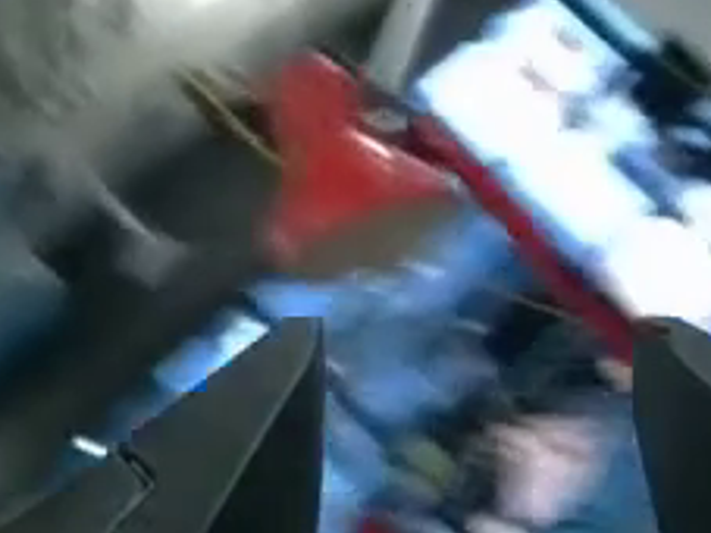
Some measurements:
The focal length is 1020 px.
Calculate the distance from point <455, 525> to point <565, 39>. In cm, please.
About 217.1 cm.

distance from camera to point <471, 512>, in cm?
About 436.9 cm.

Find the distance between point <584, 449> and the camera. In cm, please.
About 431.8 cm.

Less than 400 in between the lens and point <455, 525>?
Yes.

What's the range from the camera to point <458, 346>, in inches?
About 177.4 in.

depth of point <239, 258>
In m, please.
About 4.382 m.

